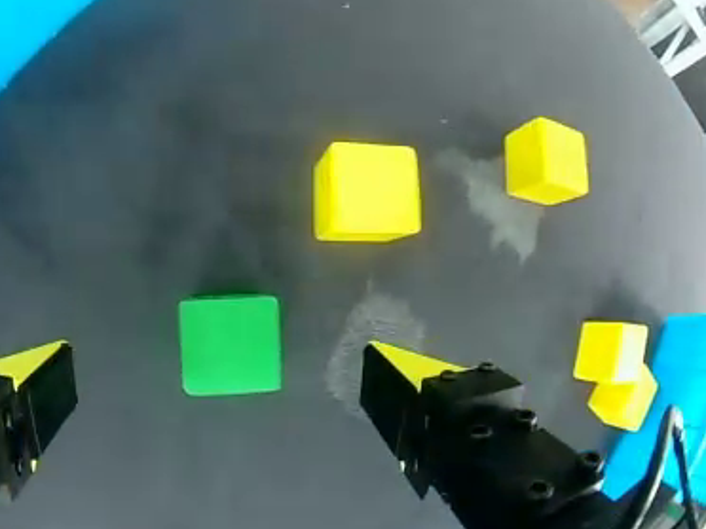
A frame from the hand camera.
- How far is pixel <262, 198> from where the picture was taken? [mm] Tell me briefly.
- Seen from the camera, pixel <262, 198> lies at a depth of 145 mm.
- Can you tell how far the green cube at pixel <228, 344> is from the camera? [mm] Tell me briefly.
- In camera coordinates, the green cube at pixel <228, 344> has a depth of 112 mm.
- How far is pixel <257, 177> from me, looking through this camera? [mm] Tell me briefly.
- Measured from the camera, pixel <257, 177> is 144 mm away.
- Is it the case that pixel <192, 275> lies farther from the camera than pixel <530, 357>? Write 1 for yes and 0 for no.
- 0
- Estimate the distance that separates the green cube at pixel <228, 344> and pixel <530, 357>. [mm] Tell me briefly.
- The distance separating the green cube at pixel <228, 344> and pixel <530, 357> is roughly 138 mm.
